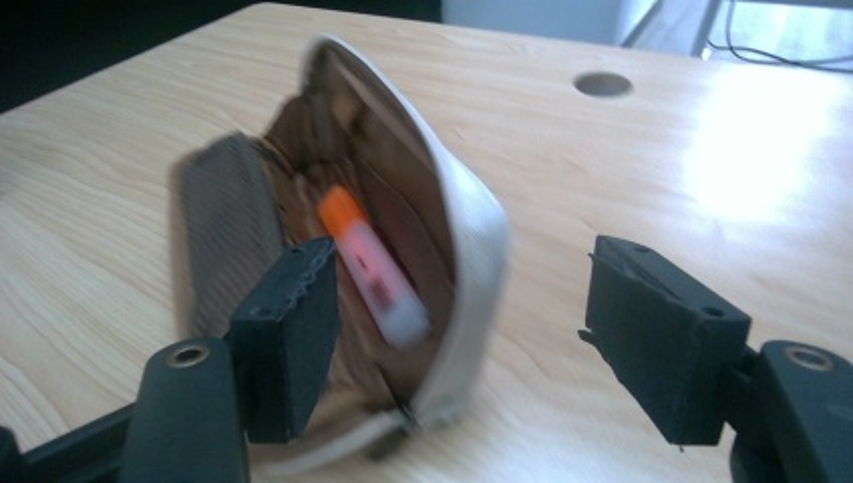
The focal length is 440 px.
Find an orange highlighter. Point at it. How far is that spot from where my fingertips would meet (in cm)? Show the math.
Where the fingertips would meet: at (460, 266), depth ≈ 11.2 cm
Orange highlighter: at (375, 286), depth ≈ 21.4 cm
Forward = object depth − fingertip depth = 21.4 − 11.2 = 10.2 cm
Right of the fingertips ≈ -3.4 cm
Down from the fingertips ≈ 1.6 cm
Distance = √(forward² + right² + down²) = √(10.2² + (-3.4)² + 1.6²) = 10.9 cm
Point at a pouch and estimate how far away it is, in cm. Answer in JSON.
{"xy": [250, 186], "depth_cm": 24.3}
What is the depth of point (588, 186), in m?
0.295
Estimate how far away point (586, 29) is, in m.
1.688
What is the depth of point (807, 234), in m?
0.248
